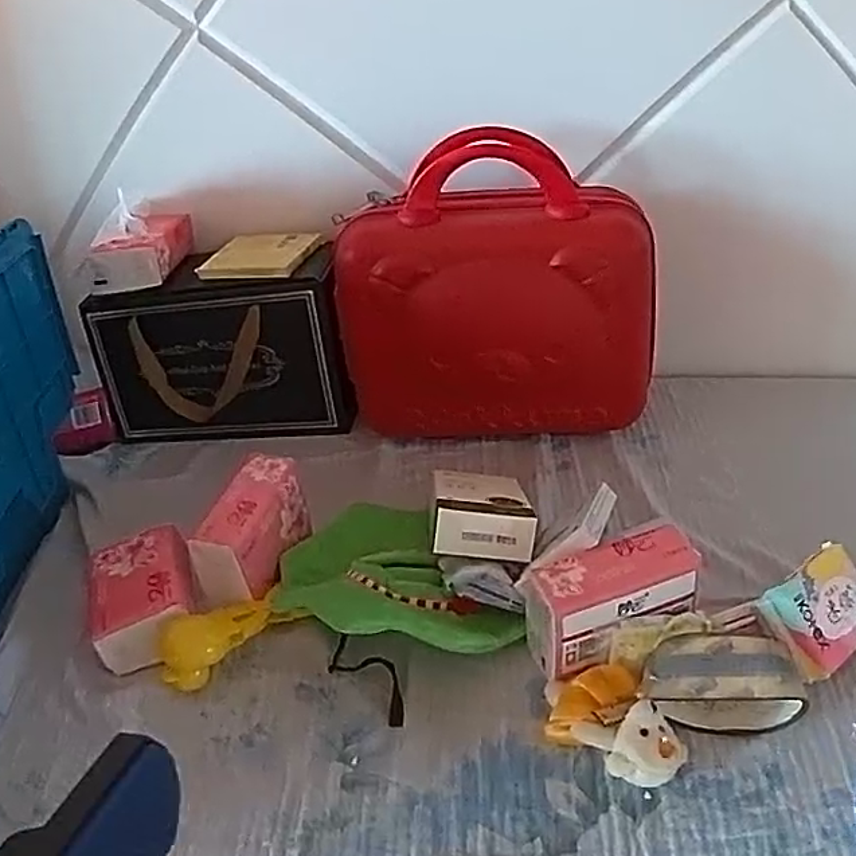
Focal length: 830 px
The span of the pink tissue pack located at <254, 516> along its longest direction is 0.13m.
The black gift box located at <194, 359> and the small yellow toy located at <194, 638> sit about 0.35m from each other.
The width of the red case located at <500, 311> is 0.29m.
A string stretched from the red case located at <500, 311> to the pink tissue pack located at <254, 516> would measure 0.28m.
